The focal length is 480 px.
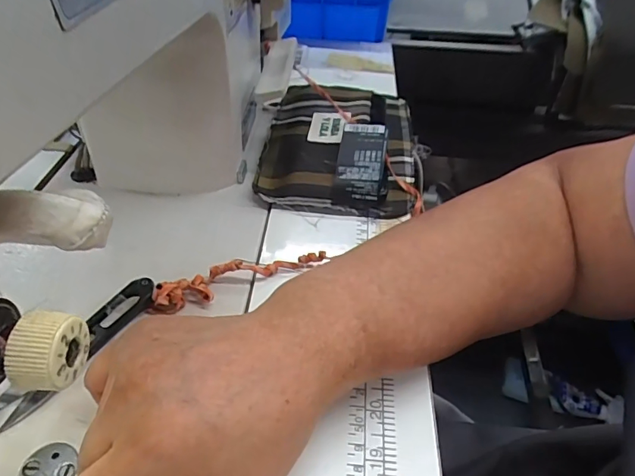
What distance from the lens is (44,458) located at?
21.9 cm

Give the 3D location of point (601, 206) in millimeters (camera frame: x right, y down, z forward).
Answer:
(163, -18, 276)

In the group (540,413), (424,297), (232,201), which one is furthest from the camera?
(540,413)

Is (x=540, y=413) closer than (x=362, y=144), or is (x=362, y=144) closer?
(x=362, y=144)

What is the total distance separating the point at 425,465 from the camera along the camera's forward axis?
0.224 m

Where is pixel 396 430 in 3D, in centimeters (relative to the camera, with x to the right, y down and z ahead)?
(3.9, 9.6, 23.7)

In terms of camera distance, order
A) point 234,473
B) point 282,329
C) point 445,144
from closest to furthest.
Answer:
point 234,473 → point 282,329 → point 445,144

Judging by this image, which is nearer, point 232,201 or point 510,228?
point 510,228

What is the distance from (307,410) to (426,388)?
0.075 m

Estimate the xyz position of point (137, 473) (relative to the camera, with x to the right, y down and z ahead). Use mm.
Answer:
(-64, 84, 168)

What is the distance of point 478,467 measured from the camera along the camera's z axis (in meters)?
0.361

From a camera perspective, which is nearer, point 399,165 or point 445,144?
point 399,165

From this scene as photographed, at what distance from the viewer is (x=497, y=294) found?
26.1 cm

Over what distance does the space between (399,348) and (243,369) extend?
3.02 inches

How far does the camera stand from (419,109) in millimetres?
1060

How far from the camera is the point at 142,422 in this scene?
17.3 cm

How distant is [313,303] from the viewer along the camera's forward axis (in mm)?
228

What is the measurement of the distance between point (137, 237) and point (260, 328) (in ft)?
0.507

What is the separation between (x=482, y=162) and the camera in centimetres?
132.3

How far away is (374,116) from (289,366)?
0.307 m

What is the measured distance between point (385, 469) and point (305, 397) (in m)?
0.057

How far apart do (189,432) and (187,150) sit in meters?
0.223

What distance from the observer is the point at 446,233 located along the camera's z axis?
274mm
